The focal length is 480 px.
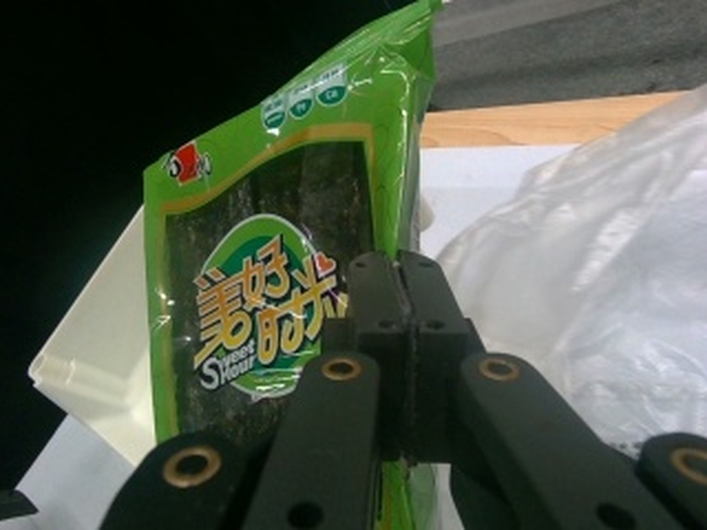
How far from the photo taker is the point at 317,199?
14.0 cm

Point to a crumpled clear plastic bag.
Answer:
(659, 290)

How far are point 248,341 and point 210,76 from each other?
4.081 ft

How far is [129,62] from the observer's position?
43.29 inches

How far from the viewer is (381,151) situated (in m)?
0.12

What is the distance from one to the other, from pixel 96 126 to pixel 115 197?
16.5cm

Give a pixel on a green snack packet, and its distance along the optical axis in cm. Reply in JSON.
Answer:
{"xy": [261, 299], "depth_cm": 15.4}

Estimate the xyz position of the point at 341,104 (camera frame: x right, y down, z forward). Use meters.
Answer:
(-0.003, -0.044, 0.132)

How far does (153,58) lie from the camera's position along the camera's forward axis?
1135 mm

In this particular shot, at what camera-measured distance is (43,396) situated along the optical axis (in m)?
1.09

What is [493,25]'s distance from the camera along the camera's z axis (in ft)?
5.37

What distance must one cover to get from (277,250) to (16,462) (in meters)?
1.23

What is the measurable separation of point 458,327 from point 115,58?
4.065 ft

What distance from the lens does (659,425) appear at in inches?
8.04

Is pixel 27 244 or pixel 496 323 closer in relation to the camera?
pixel 496 323

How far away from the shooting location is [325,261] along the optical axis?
13.6cm

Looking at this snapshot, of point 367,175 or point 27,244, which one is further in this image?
point 27,244

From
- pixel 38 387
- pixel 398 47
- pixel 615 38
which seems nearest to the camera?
pixel 398 47

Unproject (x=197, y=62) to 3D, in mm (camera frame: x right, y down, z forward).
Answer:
(-394, -512, 1207)
